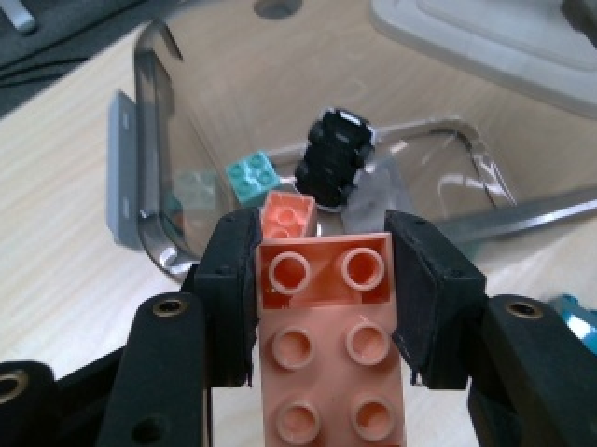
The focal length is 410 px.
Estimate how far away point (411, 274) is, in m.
0.086
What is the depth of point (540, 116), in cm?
31.4
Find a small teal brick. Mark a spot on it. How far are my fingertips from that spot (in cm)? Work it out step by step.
Where the fingertips would meet: pixel (321, 250), depth ≈ 11.4 cm
Small teal brick: pixel (252, 177), depth ≈ 28.8 cm
Forward = object depth − fingertip depth = 28.8 − 11.4 = 17.4 cm
Right of the fingertips ≈ -3.4 cm
Down from the fingertips ≈ -4.0 cm
Distance = √(forward² + right² + down²) = √(17.4² + (-3.4)² + (-4.0)²) = 18.2 cm
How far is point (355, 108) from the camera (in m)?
0.334
